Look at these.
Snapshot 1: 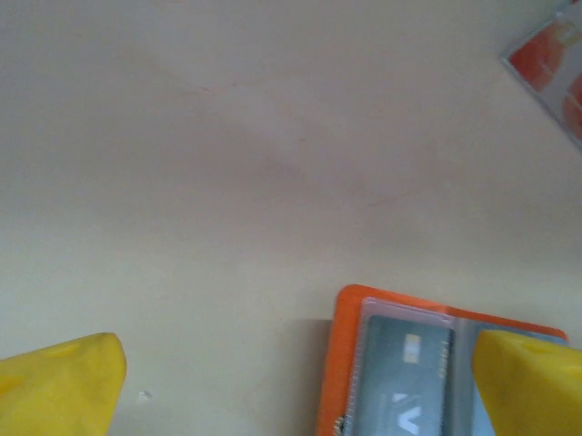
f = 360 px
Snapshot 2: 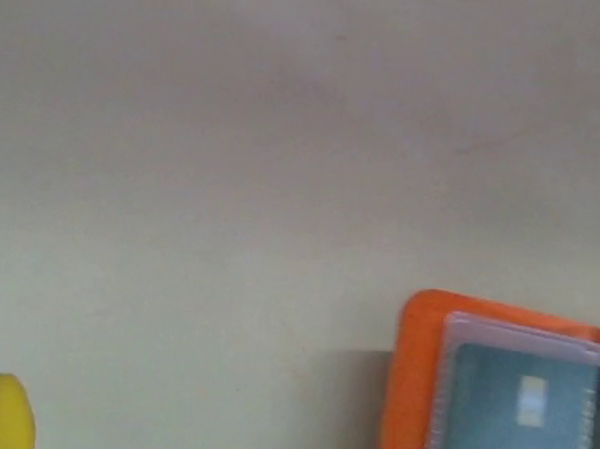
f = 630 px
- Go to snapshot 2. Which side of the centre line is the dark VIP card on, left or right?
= right
